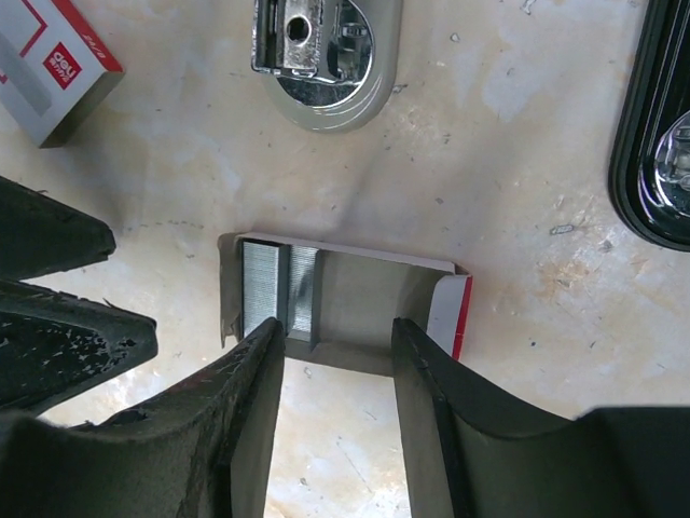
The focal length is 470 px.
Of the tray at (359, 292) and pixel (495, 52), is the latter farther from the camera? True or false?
false
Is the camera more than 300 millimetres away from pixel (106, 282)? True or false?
false
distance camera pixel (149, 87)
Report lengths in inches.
Roughly 5.8 inches.
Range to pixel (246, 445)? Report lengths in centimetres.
The depth is 8.7 centimetres.
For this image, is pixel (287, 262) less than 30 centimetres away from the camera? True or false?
true
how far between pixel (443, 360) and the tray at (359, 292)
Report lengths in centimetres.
Around 5.0 centimetres, point to point.
